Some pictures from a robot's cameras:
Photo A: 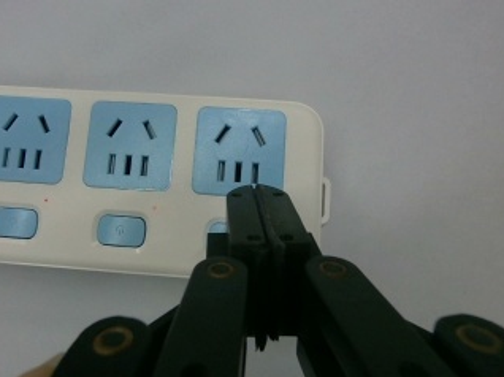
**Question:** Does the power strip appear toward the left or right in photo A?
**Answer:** left

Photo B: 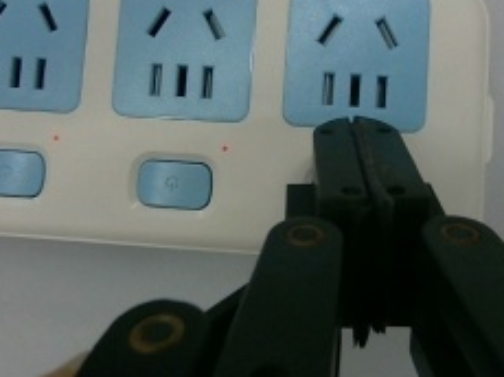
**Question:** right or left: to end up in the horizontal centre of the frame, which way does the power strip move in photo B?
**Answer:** right

